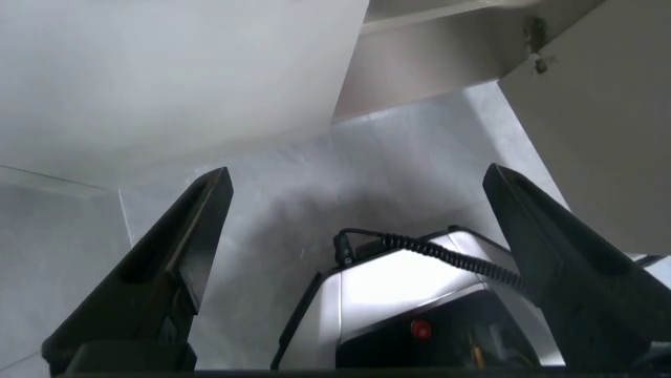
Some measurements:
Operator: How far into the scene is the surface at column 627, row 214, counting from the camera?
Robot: About 60.1cm
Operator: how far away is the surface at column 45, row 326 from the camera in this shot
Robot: About 43.1cm
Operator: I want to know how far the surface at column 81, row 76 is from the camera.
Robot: About 27.0cm
